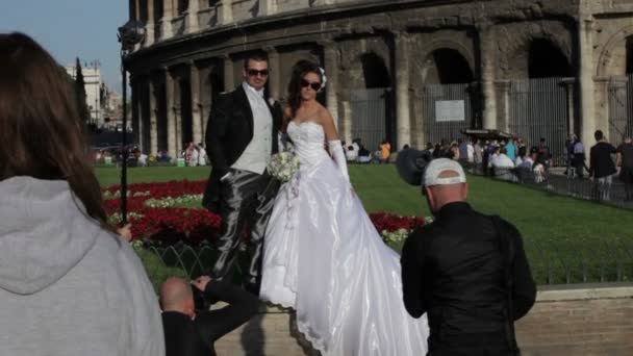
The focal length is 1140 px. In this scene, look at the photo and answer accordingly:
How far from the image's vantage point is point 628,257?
34.6 ft

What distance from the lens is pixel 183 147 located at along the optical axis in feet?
166

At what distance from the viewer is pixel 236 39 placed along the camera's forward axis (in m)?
44.4

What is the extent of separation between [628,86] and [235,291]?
1253 inches

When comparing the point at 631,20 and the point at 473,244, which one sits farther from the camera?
the point at 631,20

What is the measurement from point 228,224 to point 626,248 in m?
3.69

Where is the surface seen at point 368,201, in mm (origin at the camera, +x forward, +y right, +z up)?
(20797, 940, -427)

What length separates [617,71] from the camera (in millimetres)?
35062

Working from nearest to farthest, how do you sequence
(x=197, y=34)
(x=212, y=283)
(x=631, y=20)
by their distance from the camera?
1. (x=212, y=283)
2. (x=631, y=20)
3. (x=197, y=34)

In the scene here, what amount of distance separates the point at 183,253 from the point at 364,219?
9.84ft

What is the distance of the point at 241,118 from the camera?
9367 millimetres

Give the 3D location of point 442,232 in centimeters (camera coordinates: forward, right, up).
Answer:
(494, 55, -24)

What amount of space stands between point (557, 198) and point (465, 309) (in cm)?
1741

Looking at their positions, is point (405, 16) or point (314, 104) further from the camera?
point (405, 16)

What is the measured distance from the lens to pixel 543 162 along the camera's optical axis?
3200 centimetres

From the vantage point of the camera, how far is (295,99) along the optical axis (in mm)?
9172

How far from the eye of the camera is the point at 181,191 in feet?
73.4

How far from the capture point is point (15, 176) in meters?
2.34

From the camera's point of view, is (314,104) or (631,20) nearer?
(314,104)

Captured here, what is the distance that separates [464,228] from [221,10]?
41.5 meters

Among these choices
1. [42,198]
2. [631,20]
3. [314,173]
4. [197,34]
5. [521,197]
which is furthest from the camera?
[197,34]

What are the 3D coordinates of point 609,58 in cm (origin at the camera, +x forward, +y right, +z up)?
(3481, 895, 364)

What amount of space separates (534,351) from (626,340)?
79 centimetres
